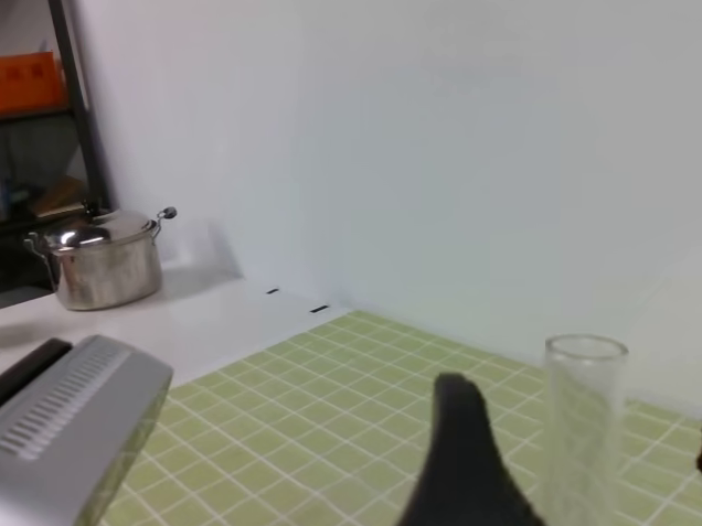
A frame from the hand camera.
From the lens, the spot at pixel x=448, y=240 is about 91 cm away.
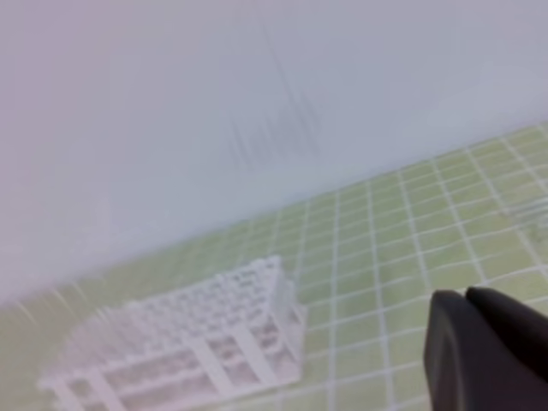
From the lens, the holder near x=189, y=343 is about 45 cm away.
